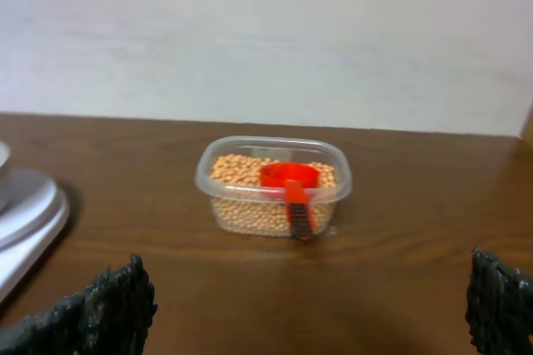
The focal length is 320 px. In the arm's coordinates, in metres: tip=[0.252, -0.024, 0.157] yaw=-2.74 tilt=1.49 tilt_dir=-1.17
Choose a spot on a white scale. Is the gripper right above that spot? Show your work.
White scale: pixel (29, 222)
Going straight down, the gripper lands: below the image
Gap right in the image ≈ -0.246 m
Gap up in the image ≈ 0.165 m
Image right, in the arm's axes = (cos(yaw), sin(yaw)) = (cos(-2.74), sin(-2.74)) = (-0.920, -0.391)
Image up, in the arm's axes = (-sin(yaw), cos(yaw)) = (0.391, -0.920)
Move = gap right × image right + gap up × image up = -0.246 × (-0.920, -0.391) + 0.165 × (0.391, -0.920) = (0.291, -0.056) m
Goal = tip + move = (0.252, -0.024) + (0.291, -0.056) = (0.543, -0.080) m
Length of the move = √(0.291² + (-0.056)²) = 0.296 m
Lined up (within 0.02 m)? 0.296 ≥ 0.02, so no
